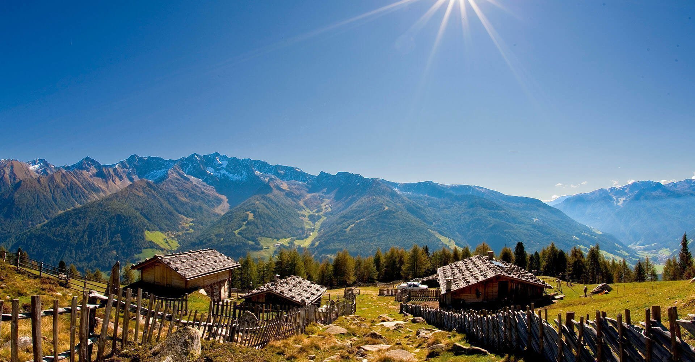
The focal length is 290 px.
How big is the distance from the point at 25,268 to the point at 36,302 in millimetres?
40729

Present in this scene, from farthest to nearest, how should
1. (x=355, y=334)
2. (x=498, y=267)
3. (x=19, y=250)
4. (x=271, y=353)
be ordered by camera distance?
(x=19, y=250), (x=498, y=267), (x=355, y=334), (x=271, y=353)

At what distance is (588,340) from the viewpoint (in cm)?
831

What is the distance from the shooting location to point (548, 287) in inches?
1404

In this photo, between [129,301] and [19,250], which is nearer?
[129,301]

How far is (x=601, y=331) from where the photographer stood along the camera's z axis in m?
7.75

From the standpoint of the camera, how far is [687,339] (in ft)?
29.5

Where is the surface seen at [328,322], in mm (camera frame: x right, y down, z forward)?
(-1626, 12329, 25672)

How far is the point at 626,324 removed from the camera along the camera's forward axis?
7.16 metres

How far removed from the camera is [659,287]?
34.4 meters

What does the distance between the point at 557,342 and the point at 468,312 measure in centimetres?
912

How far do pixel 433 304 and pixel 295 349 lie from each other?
32511 mm

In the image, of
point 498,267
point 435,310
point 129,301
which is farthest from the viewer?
point 498,267

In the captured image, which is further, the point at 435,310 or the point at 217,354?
the point at 435,310

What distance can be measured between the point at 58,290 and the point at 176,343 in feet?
82.1

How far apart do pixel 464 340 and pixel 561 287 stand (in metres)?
41.3

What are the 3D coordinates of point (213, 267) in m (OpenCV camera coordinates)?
(-18.02, 11.68, 39.66)

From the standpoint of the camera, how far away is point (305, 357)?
13969mm

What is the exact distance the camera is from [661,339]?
21.2ft

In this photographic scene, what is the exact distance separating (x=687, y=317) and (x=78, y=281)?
55097 millimetres

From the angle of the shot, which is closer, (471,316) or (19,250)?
(471,316)

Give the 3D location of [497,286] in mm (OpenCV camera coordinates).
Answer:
(18048, 12736, 35406)

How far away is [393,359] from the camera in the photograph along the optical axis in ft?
42.9
